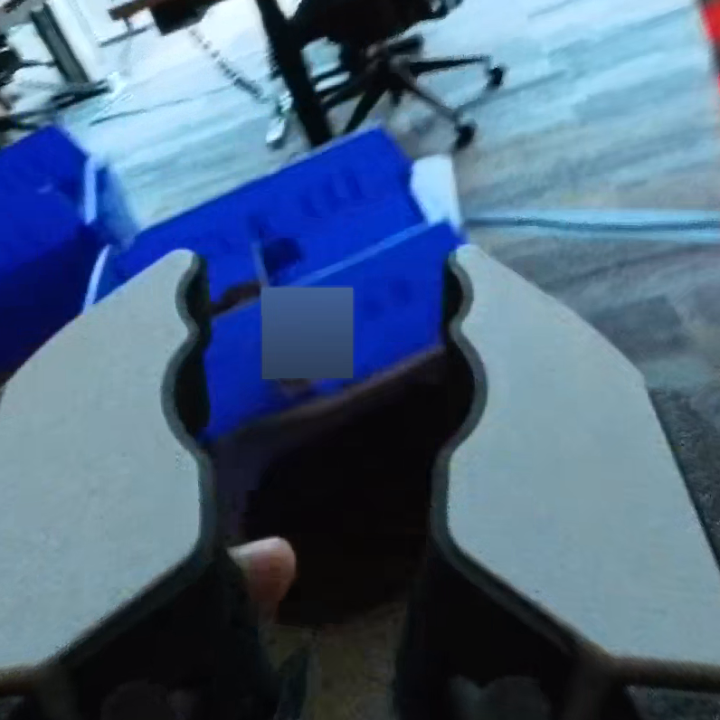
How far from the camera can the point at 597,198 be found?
5.870ft

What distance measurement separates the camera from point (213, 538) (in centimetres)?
7.5

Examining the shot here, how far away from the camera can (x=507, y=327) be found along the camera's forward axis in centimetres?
10.4

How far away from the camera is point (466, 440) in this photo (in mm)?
87

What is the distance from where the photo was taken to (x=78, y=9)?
4300 mm

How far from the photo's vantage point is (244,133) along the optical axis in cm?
295.2

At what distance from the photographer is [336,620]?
410 mm

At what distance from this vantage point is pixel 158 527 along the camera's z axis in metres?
0.08
